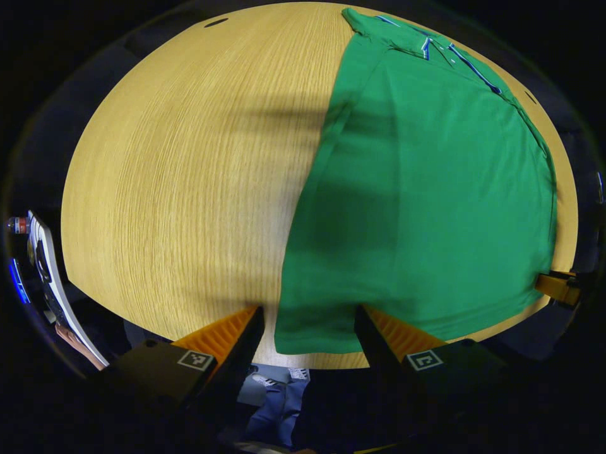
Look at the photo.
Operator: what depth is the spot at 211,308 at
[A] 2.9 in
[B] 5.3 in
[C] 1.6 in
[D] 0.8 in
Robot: [B]
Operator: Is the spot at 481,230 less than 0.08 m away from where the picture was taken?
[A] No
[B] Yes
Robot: [A]
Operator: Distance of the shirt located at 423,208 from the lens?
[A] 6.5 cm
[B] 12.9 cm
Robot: [B]
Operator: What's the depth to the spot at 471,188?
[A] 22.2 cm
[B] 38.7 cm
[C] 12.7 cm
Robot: [C]
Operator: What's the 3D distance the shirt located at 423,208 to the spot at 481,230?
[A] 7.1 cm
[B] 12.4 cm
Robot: [A]
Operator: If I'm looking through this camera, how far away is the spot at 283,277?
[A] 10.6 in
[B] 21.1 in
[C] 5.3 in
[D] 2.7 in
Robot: [C]
